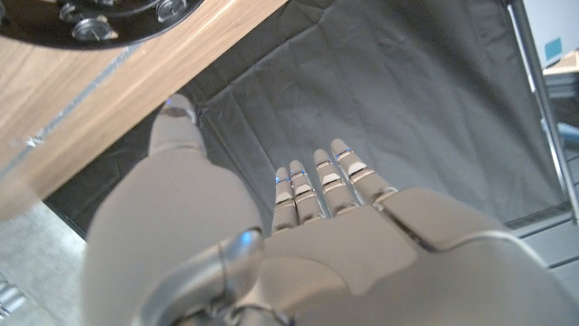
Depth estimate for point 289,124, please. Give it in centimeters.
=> It's about 60.0 centimeters away.
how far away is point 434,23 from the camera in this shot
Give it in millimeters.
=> Estimated at 483 millimeters.
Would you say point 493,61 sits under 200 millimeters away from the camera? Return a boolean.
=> false
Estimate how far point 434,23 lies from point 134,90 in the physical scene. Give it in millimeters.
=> Somewhere around 717 millimeters.
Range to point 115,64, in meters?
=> 0.339 meters from the camera.
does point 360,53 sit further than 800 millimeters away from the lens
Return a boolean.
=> false
